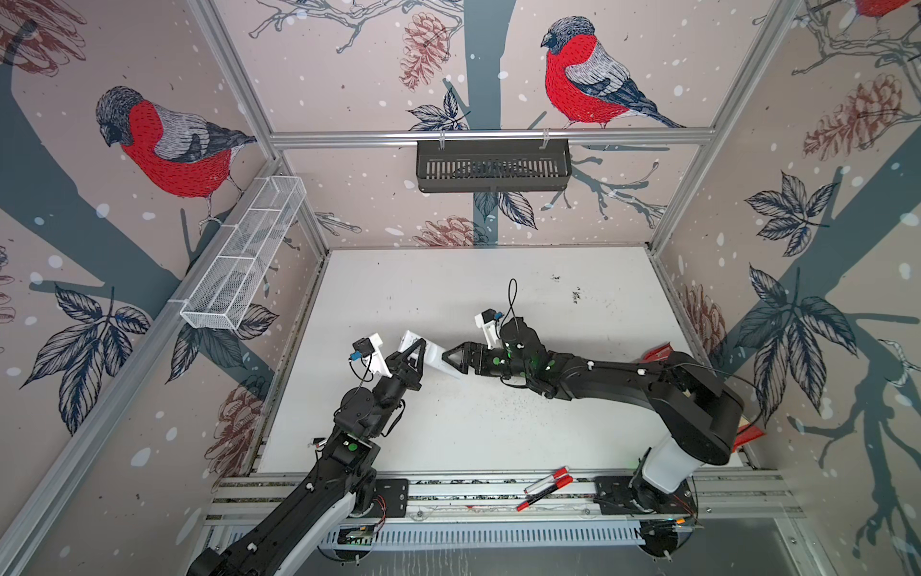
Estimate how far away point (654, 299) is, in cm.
109.6
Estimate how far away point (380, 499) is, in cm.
74.0
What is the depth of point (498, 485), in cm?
77.5
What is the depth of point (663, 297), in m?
1.105
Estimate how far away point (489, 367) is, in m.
0.746
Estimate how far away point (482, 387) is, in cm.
91.4
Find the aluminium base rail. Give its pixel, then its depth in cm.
(505, 512), 73.5 cm
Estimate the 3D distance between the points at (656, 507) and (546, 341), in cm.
45.6
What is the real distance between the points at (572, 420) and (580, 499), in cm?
16.6
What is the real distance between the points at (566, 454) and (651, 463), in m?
0.236
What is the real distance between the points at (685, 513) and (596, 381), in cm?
42.1
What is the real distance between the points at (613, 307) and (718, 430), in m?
0.647
